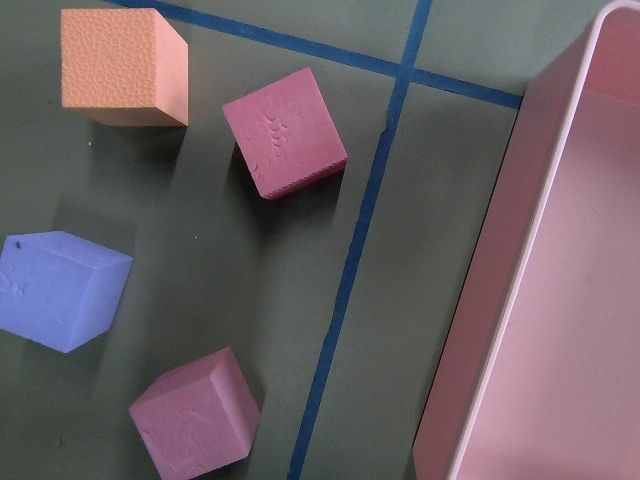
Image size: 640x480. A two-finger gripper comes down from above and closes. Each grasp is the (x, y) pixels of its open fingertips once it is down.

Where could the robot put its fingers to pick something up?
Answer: [[235, 165], [344, 116]]

